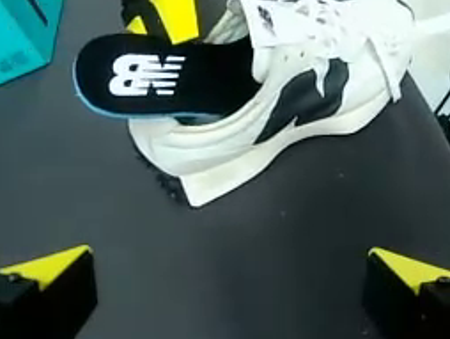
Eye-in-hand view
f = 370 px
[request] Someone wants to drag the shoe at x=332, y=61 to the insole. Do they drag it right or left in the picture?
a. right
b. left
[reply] b
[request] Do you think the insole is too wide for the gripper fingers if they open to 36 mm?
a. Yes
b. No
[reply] a
